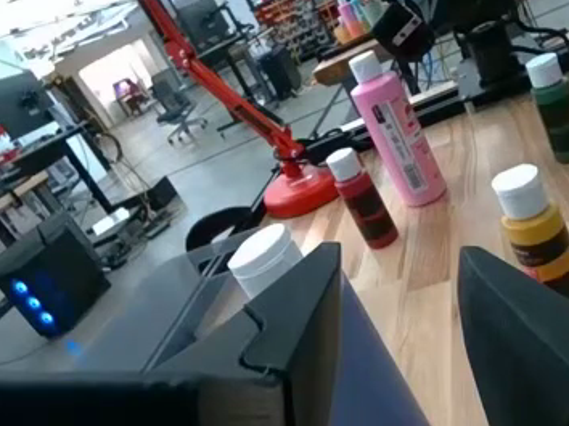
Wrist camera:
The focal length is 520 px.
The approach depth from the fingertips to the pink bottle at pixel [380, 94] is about 40.1 cm.
